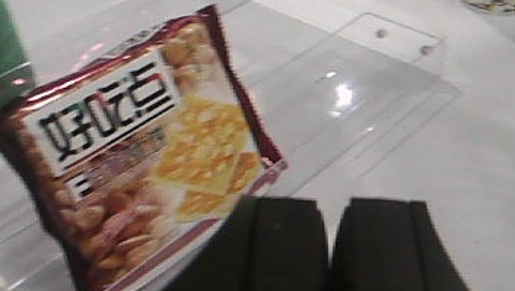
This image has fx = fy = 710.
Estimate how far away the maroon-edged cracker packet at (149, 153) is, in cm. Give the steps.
Physical size ≈ 13.6 cm
Edges: (40, 215), (248, 98)
Size in the image = √((248 − 40)² + (215 − 98)²) = 239 px
Depth = focal length × physical size ÷ size in the image = 710 × 13.6 ÷ 239 = 40.4 cm
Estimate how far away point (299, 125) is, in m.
0.534
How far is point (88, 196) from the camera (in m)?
0.371
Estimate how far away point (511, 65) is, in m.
0.576
